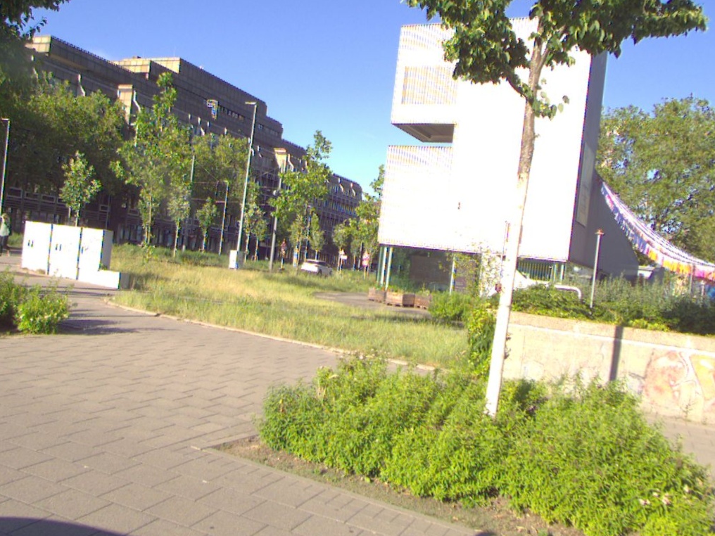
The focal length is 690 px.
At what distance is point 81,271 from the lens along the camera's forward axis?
18.7m

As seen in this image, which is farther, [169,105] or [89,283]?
[169,105]

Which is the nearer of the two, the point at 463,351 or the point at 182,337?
the point at 182,337

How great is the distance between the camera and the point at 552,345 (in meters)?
8.86

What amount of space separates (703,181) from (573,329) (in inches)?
2565

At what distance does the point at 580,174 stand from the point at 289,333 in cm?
2499

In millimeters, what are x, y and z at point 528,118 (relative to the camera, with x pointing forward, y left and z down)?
(5407, -1292, -1101)

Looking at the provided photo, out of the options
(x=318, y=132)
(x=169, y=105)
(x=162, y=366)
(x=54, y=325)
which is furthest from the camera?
(x=318, y=132)

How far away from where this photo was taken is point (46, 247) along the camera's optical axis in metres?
19.3

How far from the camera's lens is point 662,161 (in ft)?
219

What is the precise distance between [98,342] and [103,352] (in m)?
0.64

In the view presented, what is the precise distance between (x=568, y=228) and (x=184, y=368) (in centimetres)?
2736

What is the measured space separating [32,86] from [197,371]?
4.57 metres

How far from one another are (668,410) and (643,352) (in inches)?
26.9

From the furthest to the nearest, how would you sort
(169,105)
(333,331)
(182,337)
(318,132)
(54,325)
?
(318,132)
(169,105)
(333,331)
(182,337)
(54,325)

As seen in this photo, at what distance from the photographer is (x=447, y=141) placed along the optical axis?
39.2 m

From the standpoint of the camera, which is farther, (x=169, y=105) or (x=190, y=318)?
(x=169, y=105)

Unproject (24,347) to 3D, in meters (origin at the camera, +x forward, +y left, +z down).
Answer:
(7.44, 3.68, 0.85)

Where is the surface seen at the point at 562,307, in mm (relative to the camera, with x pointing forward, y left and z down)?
(10840, -3110, 592)

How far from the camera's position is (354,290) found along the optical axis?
36705 millimetres

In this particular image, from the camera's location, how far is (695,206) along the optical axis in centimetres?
7848

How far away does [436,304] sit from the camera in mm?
24634

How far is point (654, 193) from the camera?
67.4 meters
